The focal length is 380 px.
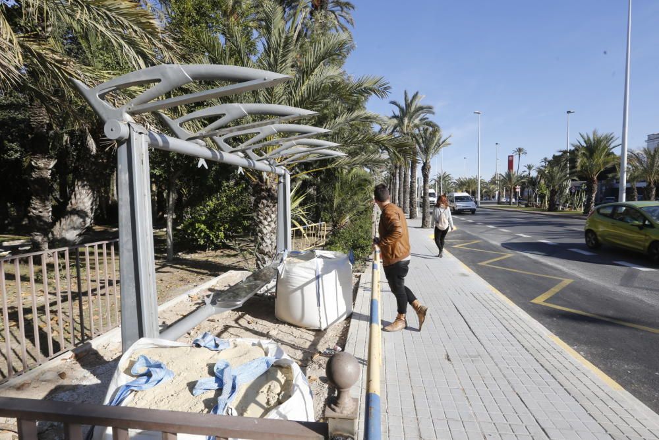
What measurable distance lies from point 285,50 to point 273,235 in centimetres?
372

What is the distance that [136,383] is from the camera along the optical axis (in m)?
2.21

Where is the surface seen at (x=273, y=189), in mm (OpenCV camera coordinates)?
(-1190, -648, 8055)

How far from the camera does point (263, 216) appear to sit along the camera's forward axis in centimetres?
805

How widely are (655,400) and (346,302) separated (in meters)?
3.18

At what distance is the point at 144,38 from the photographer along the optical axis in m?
5.29

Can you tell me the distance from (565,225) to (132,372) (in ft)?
77.6

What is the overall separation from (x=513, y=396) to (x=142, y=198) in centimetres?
342

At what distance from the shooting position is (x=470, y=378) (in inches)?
137

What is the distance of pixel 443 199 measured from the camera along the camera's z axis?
32.0 feet

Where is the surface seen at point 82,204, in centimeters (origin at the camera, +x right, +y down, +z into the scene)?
(-671, -43, 1026)

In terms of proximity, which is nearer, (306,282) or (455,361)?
(455,361)

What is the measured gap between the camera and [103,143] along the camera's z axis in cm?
866

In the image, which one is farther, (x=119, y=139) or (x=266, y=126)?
(x=266, y=126)

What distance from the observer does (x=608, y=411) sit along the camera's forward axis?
2961 millimetres

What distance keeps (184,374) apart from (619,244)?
12.2 m

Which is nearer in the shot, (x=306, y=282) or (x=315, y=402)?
(x=315, y=402)

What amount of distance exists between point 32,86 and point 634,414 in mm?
8292

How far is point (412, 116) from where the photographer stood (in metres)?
24.5

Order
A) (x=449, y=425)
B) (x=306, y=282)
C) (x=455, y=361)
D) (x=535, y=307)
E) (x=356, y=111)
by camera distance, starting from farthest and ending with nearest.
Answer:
(x=356, y=111) → (x=535, y=307) → (x=306, y=282) → (x=455, y=361) → (x=449, y=425)

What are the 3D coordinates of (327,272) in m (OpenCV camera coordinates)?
(-0.03, 0.65, 4.71)

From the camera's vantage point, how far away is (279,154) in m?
5.18

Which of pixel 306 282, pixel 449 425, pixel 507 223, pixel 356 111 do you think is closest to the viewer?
pixel 449 425
